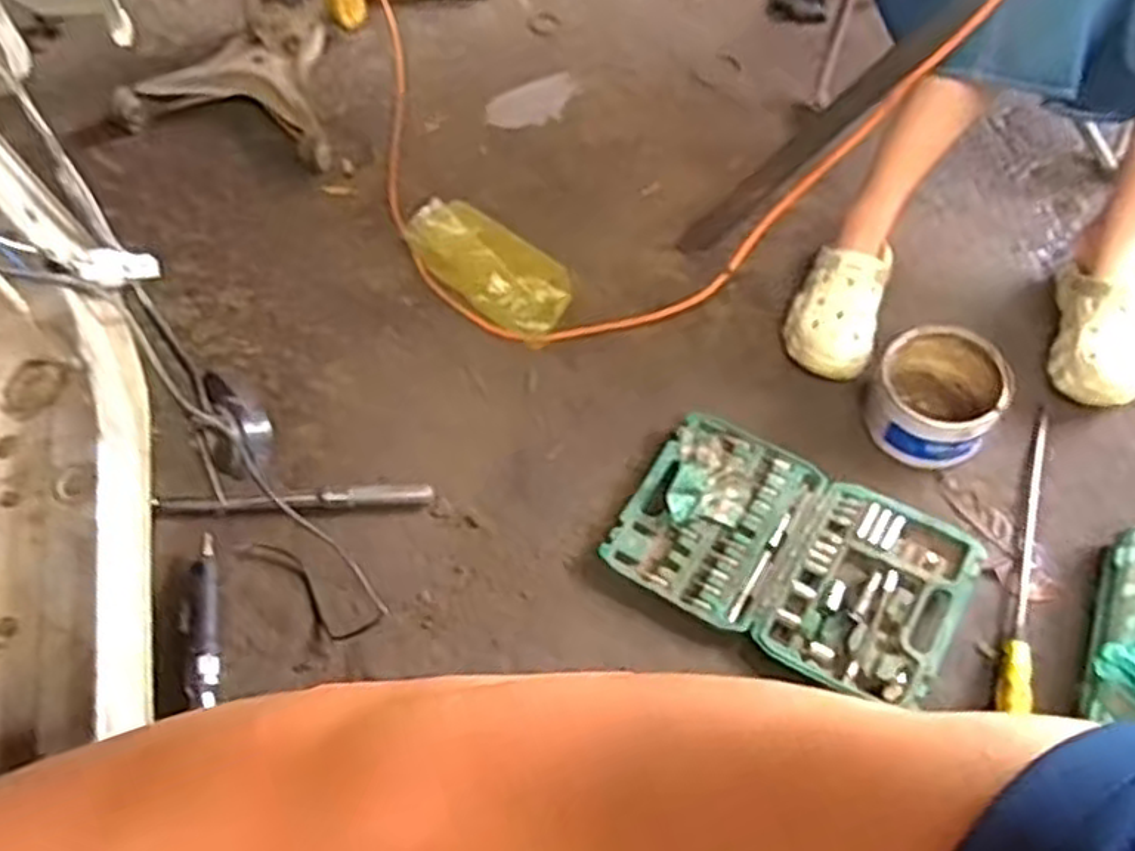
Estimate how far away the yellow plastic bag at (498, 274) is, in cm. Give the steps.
Opposite edges: (409, 216), (564, 317)
Real size across the line of sight: about 25.7 cm
Size in pixels = sqrt((564 - 409)^2 + (317 - 216)^2) = 185 px
Focal length: about 920 px
Depth = focal length * real size / size in pixels = 920 * 25.7 / 185 = 127.8 cm
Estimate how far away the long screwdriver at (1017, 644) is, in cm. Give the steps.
Opposite edges: (1039, 411), (1024, 714)
Real size across the line of sight: about 35.8 cm
Size in pixels = sqrt((1039 - 1024)^2 + (714 - 411)^2) = 303 px
Depth = focal length * real size / size in pixels = 920 * 35.8 / 303 = 108.7 cm
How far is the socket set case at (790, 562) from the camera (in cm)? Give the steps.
Opposite edges: (633, 493), (954, 638)
Real size across the line of sight: about 41.8 cm
Size in pixels = sqrt((954 - 633)^2 + (638 - 493)^2) = 352 px
Depth = focal length * real size / size in pixels = 920 * 41.8 / 352 = 109.2 cm
